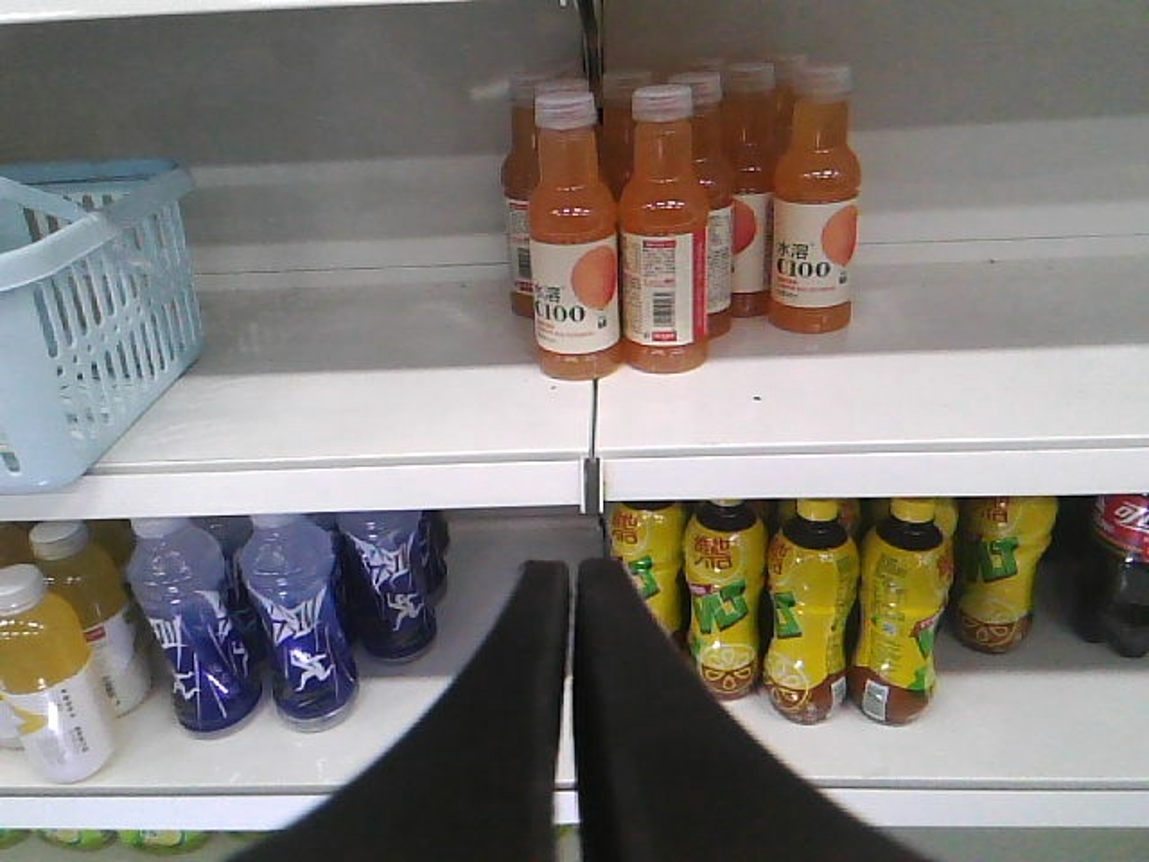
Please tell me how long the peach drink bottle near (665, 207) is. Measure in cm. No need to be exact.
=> 20 cm.
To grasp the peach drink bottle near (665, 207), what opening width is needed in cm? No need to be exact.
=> 6 cm.
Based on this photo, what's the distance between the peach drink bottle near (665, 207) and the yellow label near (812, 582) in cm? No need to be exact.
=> 30 cm.
